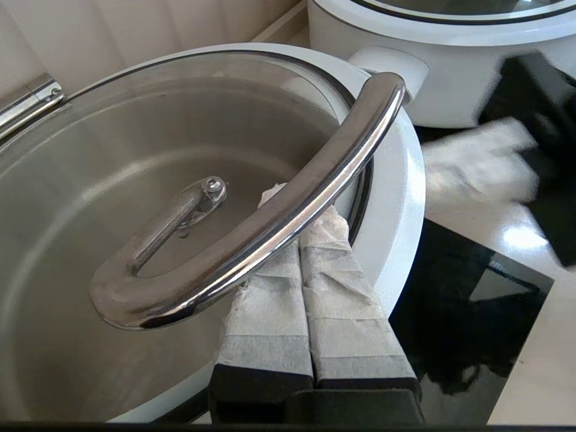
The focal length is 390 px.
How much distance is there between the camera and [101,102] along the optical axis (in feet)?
1.125

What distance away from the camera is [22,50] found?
0.349m

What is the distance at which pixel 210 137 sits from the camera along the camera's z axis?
36.0 cm

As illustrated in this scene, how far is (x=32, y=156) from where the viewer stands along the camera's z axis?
324 mm

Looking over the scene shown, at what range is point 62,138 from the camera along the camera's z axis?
13.20 inches

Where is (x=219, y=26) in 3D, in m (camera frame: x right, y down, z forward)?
(-0.087, -0.242, 0.497)

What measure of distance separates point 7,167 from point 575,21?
19.52 inches

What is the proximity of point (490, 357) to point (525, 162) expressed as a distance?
0.558ft

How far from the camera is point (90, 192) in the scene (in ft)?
1.192

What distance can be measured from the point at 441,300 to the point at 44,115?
15.14 inches

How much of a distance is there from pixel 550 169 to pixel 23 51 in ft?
1.399

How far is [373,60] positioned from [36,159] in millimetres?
322

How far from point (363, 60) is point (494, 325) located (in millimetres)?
264

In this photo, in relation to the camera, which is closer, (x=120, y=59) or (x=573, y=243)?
(x=573, y=243)

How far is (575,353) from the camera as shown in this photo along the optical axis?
1.043ft

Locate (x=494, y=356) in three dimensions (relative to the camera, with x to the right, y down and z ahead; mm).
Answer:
(158, 108, 310)

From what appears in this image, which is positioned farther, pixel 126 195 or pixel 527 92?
pixel 126 195

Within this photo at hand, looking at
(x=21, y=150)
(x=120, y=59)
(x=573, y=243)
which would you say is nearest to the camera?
(x=573, y=243)

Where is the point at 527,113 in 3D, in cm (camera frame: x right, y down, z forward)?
(12.7, -5.5, 21.8)

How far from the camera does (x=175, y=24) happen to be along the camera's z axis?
1.480 feet

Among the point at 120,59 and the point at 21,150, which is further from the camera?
the point at 120,59

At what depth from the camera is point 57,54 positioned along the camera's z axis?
0.374 metres

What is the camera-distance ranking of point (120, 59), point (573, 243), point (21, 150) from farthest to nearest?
1. point (120, 59)
2. point (21, 150)
3. point (573, 243)
